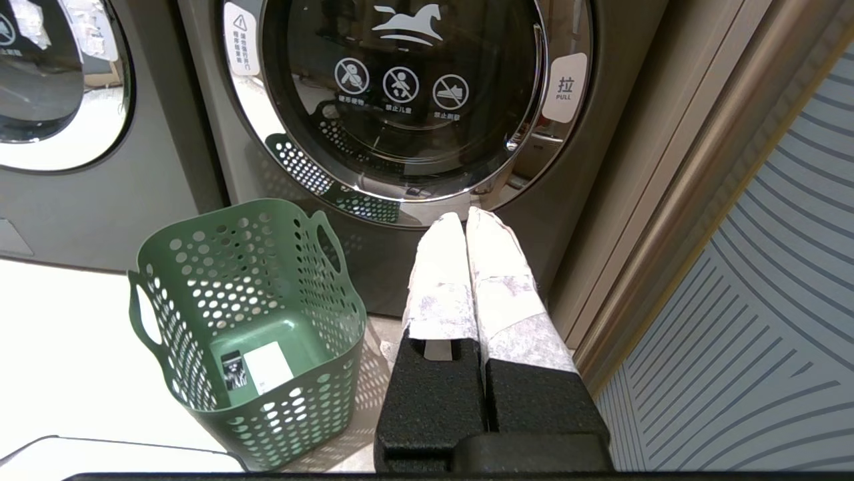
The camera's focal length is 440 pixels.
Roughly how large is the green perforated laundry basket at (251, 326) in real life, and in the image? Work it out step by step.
Actual span: about 44.9 cm
Opposite edges: (208, 212), (300, 455)
Span in pixels = sqrt((300 - 208)^2 + (455 - 212)^2) = 260 px
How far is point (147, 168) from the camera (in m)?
0.83
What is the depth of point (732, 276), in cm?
30.2
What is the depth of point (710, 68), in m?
0.56
